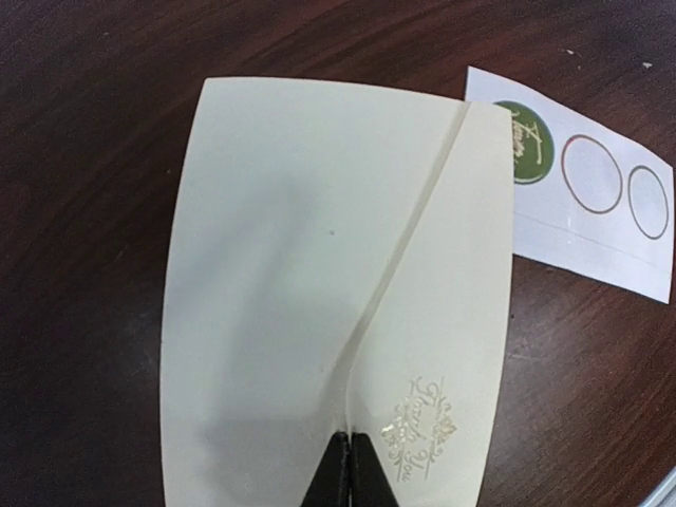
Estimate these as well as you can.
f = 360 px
please estimate depth for the white sticker card at [592, 201]
a. 0.451 metres
b. 0.057 metres
c. 0.226 metres
d. 0.113 metres
=> d.
please estimate depth for pixel [332, 175]
a. 0.069 metres
b. 0.109 metres
=> b.
please estimate depth for pixel [130, 97]
a. 0.194 metres
b. 0.111 metres
c. 0.063 metres
=> b.
please estimate depth for the cream envelope at [296, 275]
a. 0.022 metres
b. 0.063 metres
c. 0.038 metres
d. 0.106 metres
=> d.
please estimate depth for pixel [363, 164]
a. 0.109 metres
b. 0.052 metres
=> a.
please estimate depth for pixel [555, 379]
a. 0.214 metres
b. 0.107 metres
=> b.
